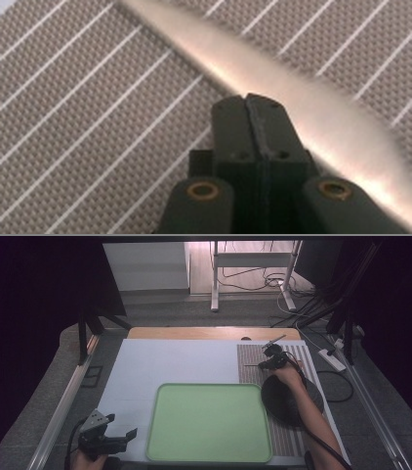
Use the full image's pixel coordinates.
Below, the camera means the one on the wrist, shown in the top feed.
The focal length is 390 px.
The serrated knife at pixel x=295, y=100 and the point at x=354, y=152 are 24mm apart.
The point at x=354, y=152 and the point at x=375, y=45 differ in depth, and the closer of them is the point at x=354, y=152.
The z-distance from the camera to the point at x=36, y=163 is 114mm.
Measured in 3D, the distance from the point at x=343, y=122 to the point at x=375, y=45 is 28mm.
